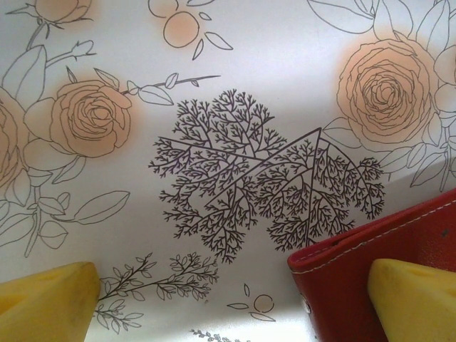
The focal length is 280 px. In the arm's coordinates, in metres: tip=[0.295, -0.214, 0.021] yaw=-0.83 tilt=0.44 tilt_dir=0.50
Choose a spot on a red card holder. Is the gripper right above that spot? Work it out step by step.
Red card holder: pixel (335, 292)
Spot straight below the gripper: (233, 265)
Gap right in the image ~ 0.034 m
Gap up in the image ~ -0.006 m
Image right, in the arm's axes = (cos(yaw), sin(yaw)) = (cos(-0.83), sin(-0.83)) = (0.675, -0.738)
Image up, in the arm's axes = (-sin(yaw), cos(yaw)) = (0.738, 0.675)
Move = gap right * image right + gap up * image up = 0.034 * (0.675, -0.738) + (-0.006) * (0.738, 0.675) = (0.019, -0.029) m
Target = tip + move = (0.295, -0.214) + (0.019, -0.029) = (0.314, -0.243) m
Distance to move = sqrt(0.019**2 + (-0.029)**2) = 0.035 m
Lined up (within 0.02 m)? 0.035 >= 0.02, so no
